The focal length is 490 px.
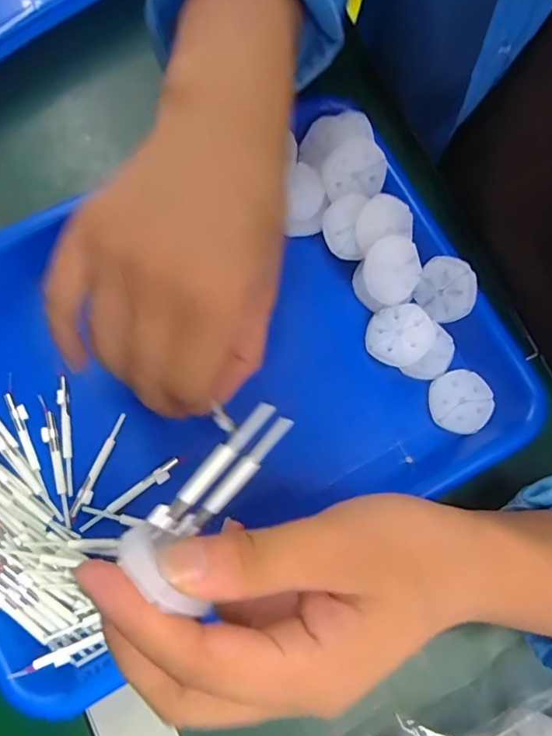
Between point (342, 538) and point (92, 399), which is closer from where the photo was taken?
point (342, 538)

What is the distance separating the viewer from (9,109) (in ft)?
1.146

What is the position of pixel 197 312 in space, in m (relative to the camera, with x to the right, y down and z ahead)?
(-0.035, -0.021, 0.212)

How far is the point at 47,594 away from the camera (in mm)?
230

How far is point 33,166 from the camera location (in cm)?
33.1

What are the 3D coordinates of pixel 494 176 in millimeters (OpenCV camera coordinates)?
(125, -107, 322)

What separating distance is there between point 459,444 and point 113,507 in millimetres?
207

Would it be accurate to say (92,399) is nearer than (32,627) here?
No

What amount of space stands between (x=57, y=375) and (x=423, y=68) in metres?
0.288

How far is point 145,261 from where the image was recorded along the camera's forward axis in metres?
0.207

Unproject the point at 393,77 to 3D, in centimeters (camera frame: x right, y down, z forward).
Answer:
(7.5, -18.7, 37.2)

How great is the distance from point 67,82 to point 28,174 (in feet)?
0.272

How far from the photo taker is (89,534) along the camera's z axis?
25.4 centimetres

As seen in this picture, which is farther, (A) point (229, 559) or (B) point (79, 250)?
(B) point (79, 250)

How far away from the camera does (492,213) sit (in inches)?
13.24

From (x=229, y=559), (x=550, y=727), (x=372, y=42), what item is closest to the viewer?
(x=229, y=559)

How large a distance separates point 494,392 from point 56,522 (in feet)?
0.870

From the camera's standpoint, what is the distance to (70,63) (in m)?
0.368

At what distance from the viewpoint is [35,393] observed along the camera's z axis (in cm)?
27.4

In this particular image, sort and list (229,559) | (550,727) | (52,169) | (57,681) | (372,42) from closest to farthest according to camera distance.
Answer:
(229,559) → (57,681) → (550,727) → (52,169) → (372,42)

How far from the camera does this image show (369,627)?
15.1 cm

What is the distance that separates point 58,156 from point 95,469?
211 mm

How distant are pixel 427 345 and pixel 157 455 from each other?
17.1 cm
